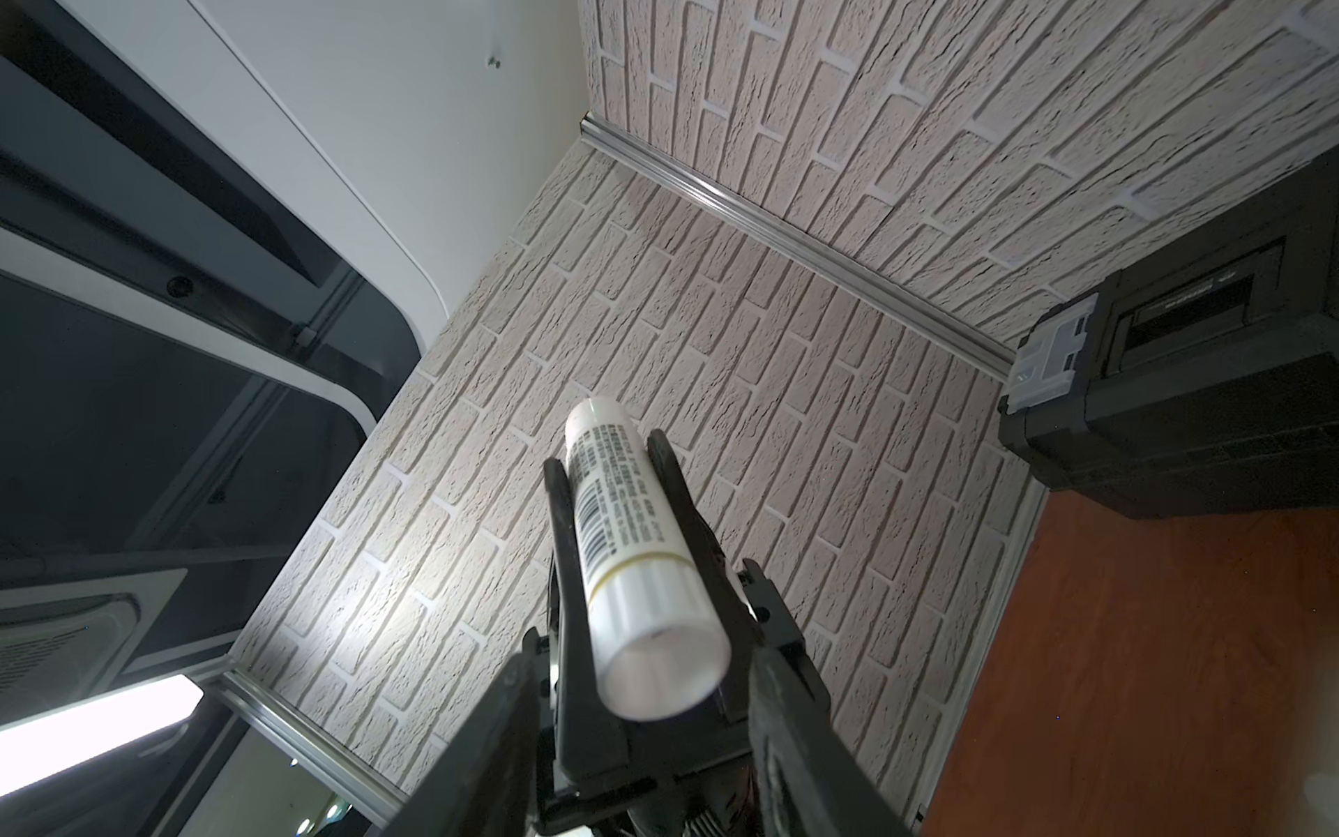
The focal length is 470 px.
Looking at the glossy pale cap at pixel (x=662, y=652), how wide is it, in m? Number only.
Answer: 0.024
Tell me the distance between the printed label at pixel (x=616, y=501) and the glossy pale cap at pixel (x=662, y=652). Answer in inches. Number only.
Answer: 1.4
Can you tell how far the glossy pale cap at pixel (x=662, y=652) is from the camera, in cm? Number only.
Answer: 8.6
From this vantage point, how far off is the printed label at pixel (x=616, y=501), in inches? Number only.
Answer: 4.5
